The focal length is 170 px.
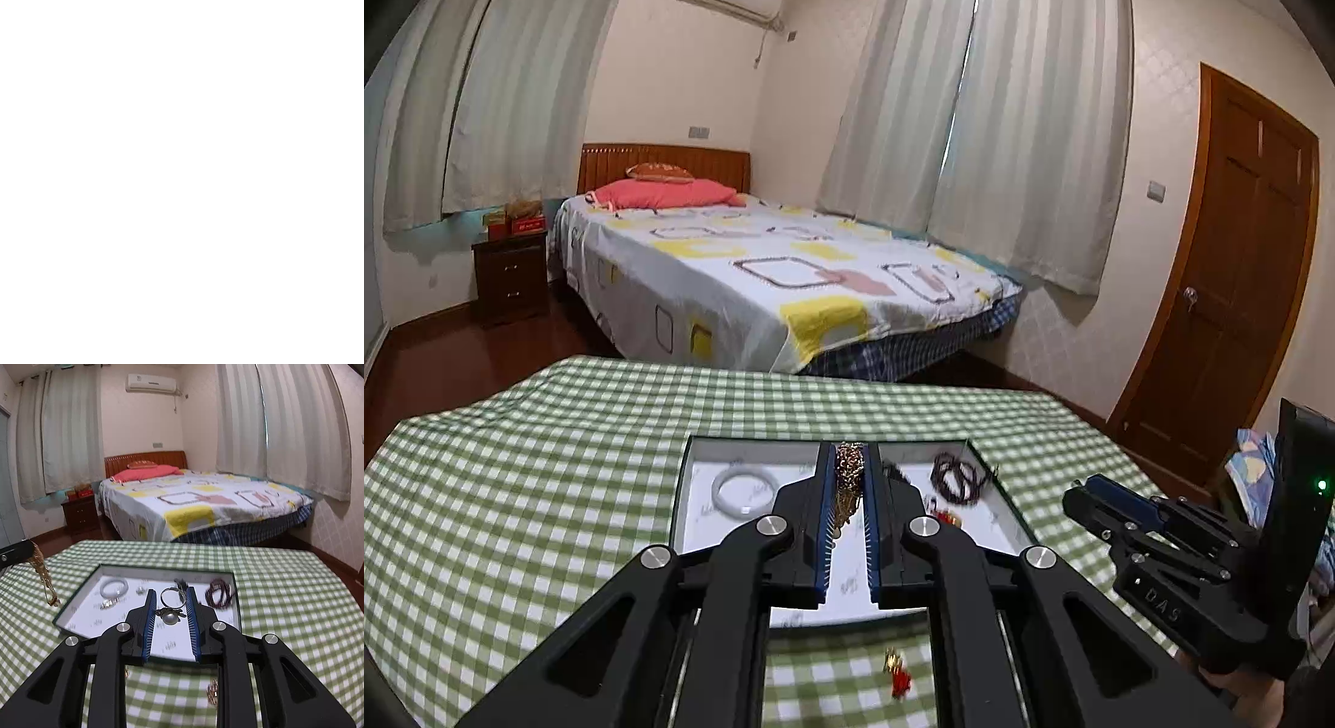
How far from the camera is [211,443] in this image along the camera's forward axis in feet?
7.178

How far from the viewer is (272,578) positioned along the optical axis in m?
0.388

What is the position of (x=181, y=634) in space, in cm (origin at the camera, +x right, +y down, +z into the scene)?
(0.1, 15.2, 26.8)

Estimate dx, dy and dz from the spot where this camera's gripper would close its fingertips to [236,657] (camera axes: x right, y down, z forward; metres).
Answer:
(0.030, 0.005, -0.070)

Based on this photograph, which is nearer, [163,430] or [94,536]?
[94,536]

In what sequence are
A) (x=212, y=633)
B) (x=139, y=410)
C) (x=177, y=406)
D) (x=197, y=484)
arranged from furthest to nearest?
(x=177, y=406) → (x=139, y=410) → (x=197, y=484) → (x=212, y=633)

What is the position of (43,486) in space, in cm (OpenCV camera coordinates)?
(-187.6, -84.5, 169.7)

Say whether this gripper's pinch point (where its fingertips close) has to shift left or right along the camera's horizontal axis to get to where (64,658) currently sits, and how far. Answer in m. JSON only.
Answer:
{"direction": "left", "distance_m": 0.042}

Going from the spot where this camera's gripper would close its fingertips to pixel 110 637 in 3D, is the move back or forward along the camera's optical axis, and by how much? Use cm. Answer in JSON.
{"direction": "back", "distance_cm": 6.1}

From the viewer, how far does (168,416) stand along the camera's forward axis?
2388mm

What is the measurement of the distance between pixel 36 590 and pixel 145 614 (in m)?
0.484

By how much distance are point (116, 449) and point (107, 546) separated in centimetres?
229.6

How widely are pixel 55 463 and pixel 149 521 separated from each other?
6.971ft

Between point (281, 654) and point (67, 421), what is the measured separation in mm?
2849

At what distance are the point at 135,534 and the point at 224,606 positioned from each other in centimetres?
75.3

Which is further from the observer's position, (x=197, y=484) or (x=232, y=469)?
(x=232, y=469)

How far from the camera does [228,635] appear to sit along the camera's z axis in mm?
72

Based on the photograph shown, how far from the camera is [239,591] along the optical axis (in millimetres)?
361

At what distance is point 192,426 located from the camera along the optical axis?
2364mm

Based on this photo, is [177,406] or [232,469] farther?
[177,406]

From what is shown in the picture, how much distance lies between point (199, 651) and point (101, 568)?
41.1 cm

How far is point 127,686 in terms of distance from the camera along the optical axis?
0.178m

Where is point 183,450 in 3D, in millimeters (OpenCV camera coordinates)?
(55, -1727, 2770)

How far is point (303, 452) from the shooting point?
42.63 inches

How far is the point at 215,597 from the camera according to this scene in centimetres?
34.3

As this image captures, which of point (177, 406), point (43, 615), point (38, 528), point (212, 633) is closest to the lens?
point (212, 633)

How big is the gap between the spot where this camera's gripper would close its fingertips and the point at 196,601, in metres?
0.030
